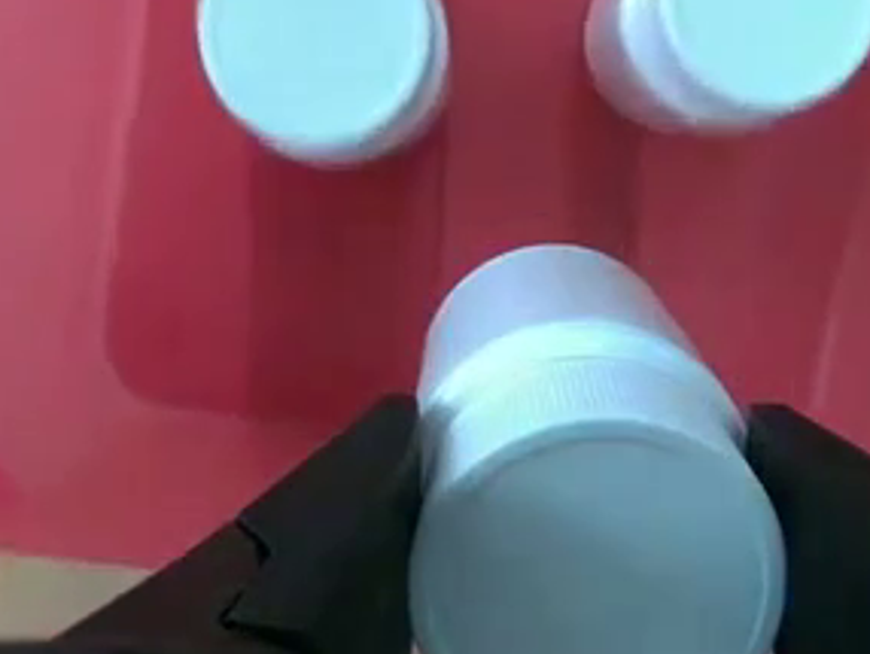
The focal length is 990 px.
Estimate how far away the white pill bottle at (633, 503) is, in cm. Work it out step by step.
Physical size ≈ 3.3 cm
Endpoints: (425, 492), (774, 511)
Size in pixels = √((774 - 425)² + (511 - 492)²) = 350 px
Depth = focal length · physical size / size in pixels = 990 · 3.3 / 350 = 9.3 cm
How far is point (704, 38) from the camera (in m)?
0.157
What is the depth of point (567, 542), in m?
0.094
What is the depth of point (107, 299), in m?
0.221
